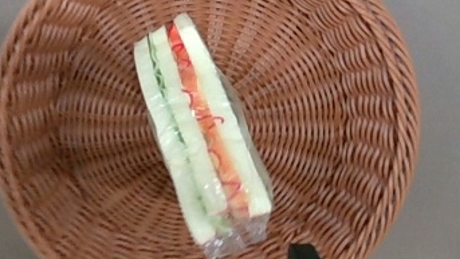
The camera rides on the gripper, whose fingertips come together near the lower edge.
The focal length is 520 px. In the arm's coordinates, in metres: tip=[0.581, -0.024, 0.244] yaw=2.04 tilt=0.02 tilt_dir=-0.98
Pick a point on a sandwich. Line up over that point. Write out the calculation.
Sandwich: at (201, 138)
Where the gripper would land: (160, 127)
Offset right in the image ~ 0.024 m
Offset up in the image ~ -0.003 m
Image right, in the arm's axes = (cos(yaw), sin(yaw)) = (cos(2.04), sin(2.04)) = (-0.452, 0.892)
Image up, in the arm's axes = (-sin(yaw), cos(yaw)) = (-0.892, -0.452)
Move = offset right * image right + offset up * image up = 0.024 * (-0.452, 0.892) + (-0.003) * (-0.892, -0.452) = (-0.008, 0.023) m
New position = tip + move = (0.581, -0.024) + (-0.008, 0.023) = (0.573, -0.001) m
Length of the move = sqrt((-0.008)**2 + 0.023**2) = 0.024 m
Already lined up (within 0.02 m)? 0.024 >= 0.02, so no
